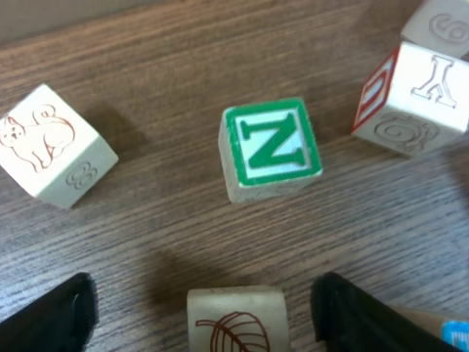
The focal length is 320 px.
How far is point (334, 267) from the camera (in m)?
0.131
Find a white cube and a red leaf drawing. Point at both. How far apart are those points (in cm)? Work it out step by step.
White cube: pixel (46, 146), depth ≈ 10.9 cm
Red leaf drawing: pixel (239, 332), depth ≈ 9.5 cm
Offset across the image ≈ 8.7 cm
Depth offset = 10.9 - 9.5 = 1.4 cm
Distance = √(offset across the image² + depth offset²) = √(8.7² + 1.4²) = 8.8 cm
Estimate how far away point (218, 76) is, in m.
0.152
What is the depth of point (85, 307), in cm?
8.9
